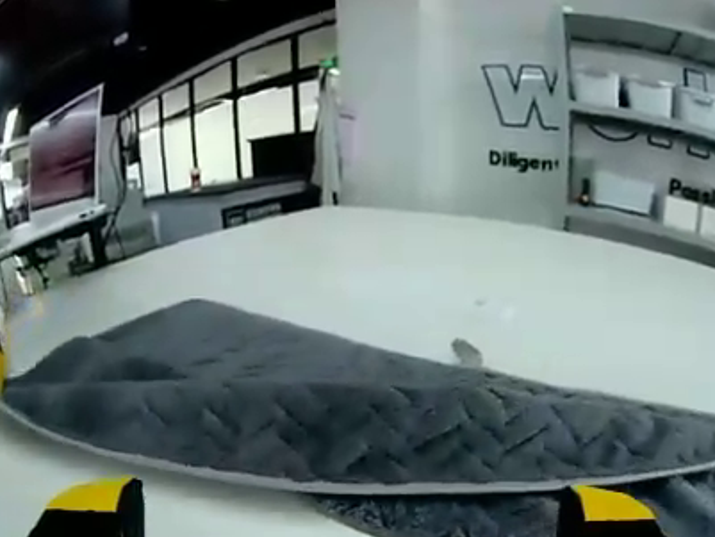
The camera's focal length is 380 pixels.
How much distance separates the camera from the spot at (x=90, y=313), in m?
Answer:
0.44 m
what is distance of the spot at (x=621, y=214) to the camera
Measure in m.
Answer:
1.68 m
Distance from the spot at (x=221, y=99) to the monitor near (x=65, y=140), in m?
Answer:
4.34 m
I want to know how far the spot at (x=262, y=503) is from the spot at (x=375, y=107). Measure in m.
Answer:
2.78 m
